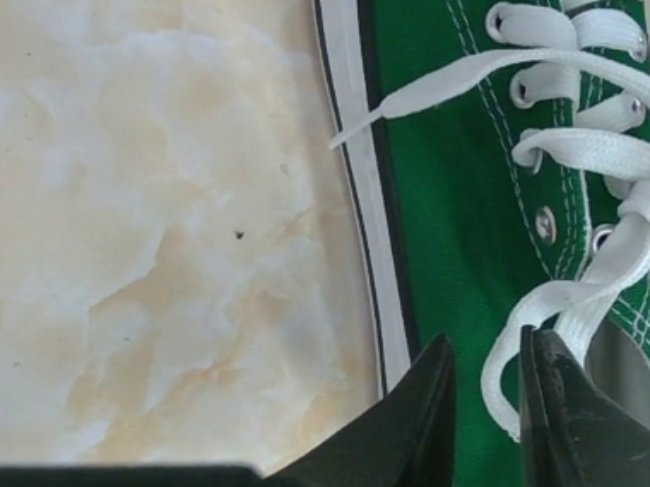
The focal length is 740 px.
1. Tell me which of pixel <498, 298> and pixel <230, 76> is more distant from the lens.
Pixel <230, 76>.
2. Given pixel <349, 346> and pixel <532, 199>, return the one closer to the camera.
Pixel <532, 199>, by the look of it.
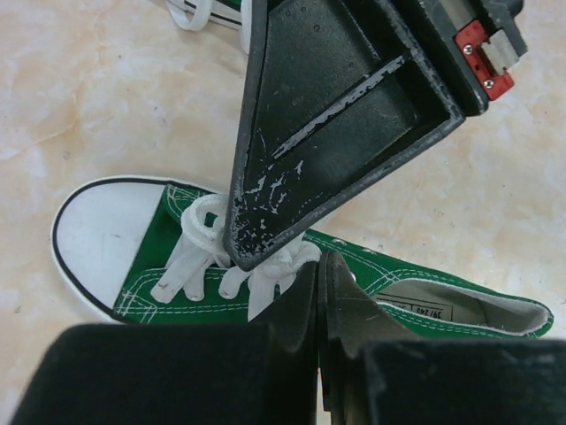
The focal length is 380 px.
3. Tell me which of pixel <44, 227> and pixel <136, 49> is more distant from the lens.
Pixel <136, 49>.
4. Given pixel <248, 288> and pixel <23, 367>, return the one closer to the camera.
Pixel <248, 288>, by the look of it.
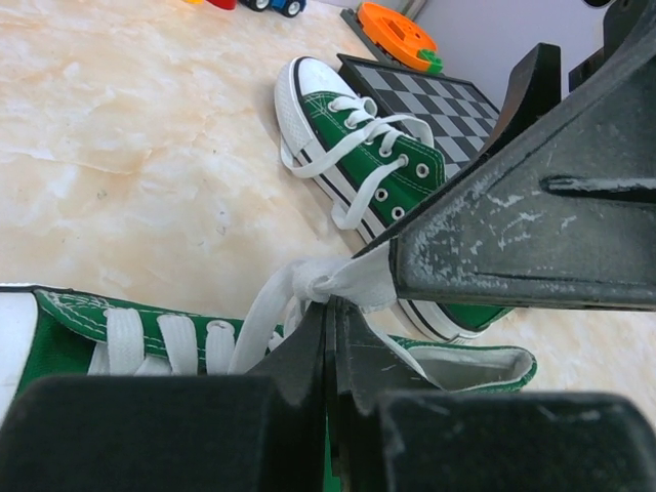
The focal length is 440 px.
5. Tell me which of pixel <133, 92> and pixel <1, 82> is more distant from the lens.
Pixel <133, 92>.
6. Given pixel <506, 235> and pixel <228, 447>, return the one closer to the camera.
Pixel <228, 447>, by the look of it.
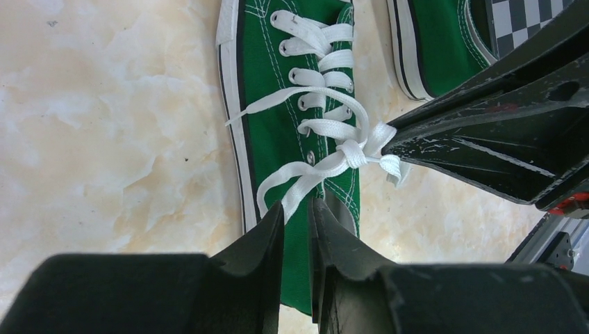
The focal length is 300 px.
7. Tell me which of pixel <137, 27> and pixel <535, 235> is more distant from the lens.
Pixel <535, 235>.
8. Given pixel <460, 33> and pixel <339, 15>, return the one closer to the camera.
Pixel <339, 15>, by the look of it.
